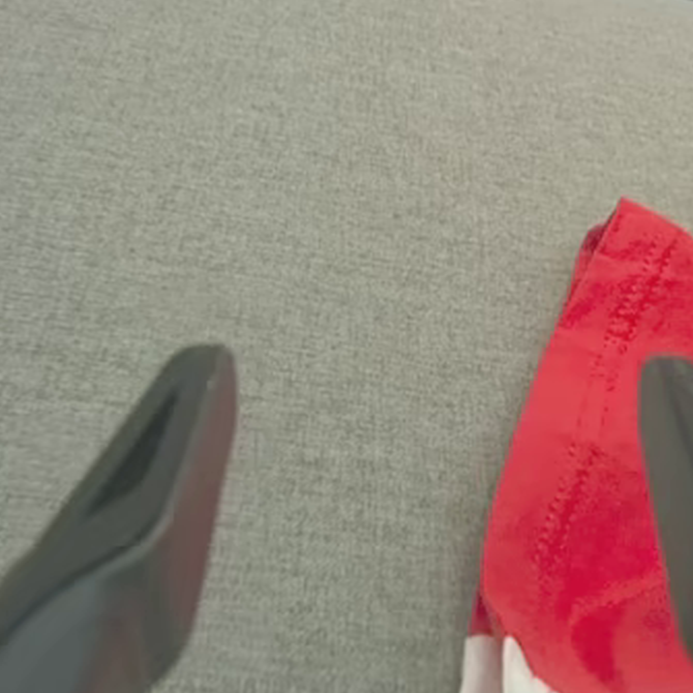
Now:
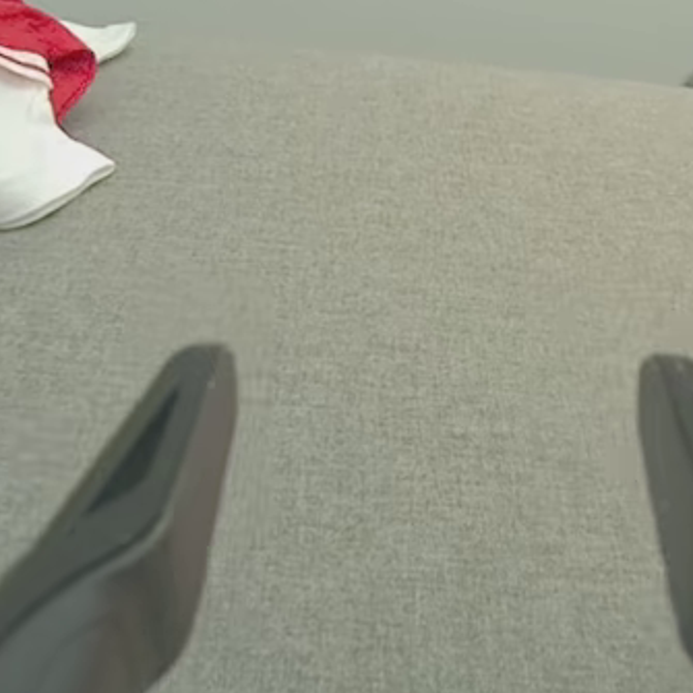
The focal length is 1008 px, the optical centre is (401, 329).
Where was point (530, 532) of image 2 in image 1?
[390, 618]
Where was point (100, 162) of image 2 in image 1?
out of view
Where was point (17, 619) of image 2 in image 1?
on the gripper
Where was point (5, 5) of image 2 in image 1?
out of view
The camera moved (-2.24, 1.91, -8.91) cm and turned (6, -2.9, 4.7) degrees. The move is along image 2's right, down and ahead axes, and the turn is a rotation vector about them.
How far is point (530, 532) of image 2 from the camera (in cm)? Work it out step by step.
Match in image 1: (390, 618)
Lens distortion: small
Without the rotation = (390, 618) rotated by (-6, 2.9, -4.7) degrees = (471, 734)
Disparity in y = 734 − 532 = 202 px
Pixels from centre = 734 − 329 = 405 px
Depth = (focal length × move down − pixels from centre × move ahead) / disparity = (1008 × 1.91 − 405 × (-8.91)) / 202 = (1925.28 − (-3608.55)) / 202 = 5533.83 / 202 = 27.4 cm
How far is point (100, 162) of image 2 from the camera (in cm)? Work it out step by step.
Match in image 1: out of view, so can't triangulate
Depth by eye ≈ 38.8 cm
